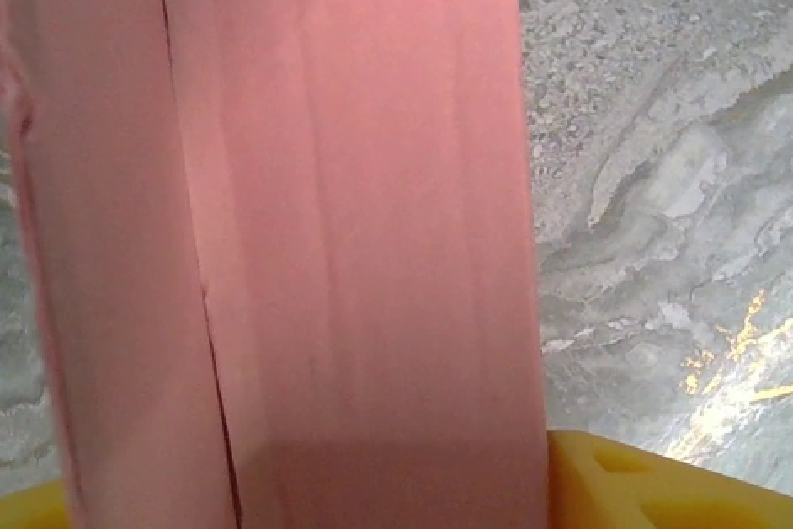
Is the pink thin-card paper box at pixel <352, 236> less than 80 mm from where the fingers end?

yes

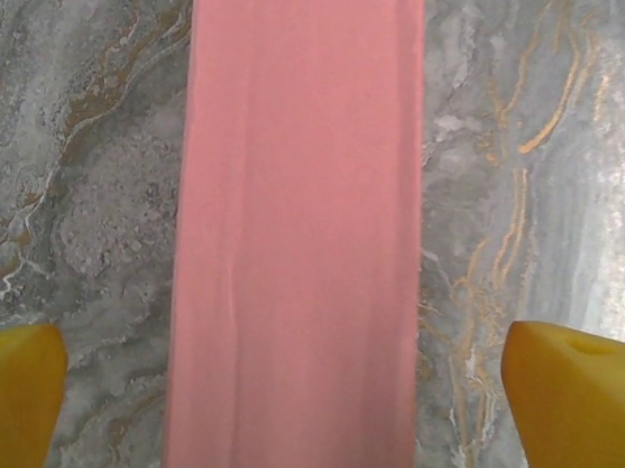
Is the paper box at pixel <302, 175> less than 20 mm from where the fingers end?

no

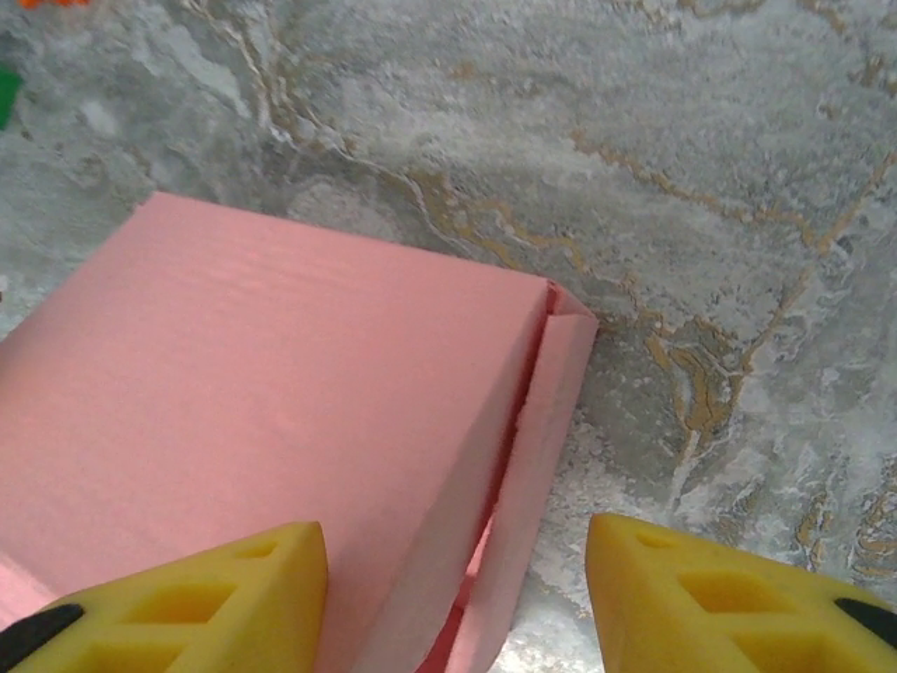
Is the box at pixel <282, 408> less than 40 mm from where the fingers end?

no

